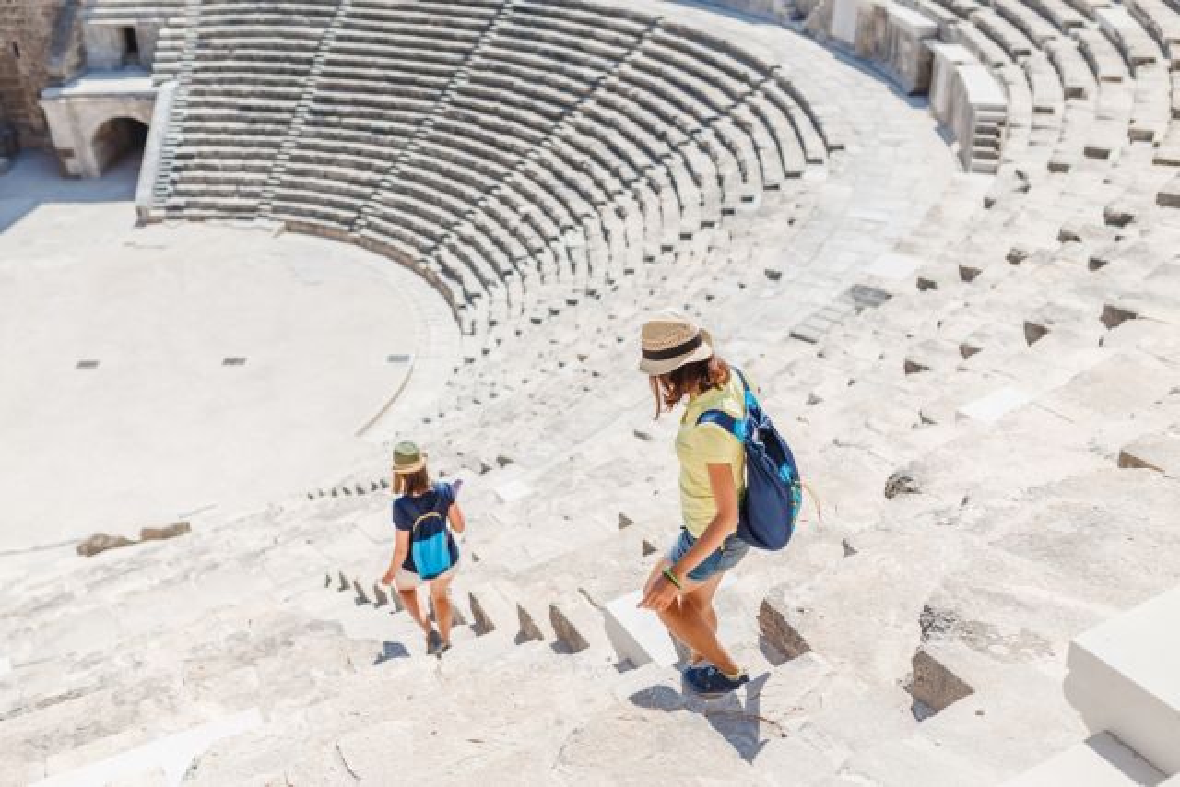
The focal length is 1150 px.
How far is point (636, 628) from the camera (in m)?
4.609
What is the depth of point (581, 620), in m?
5.109
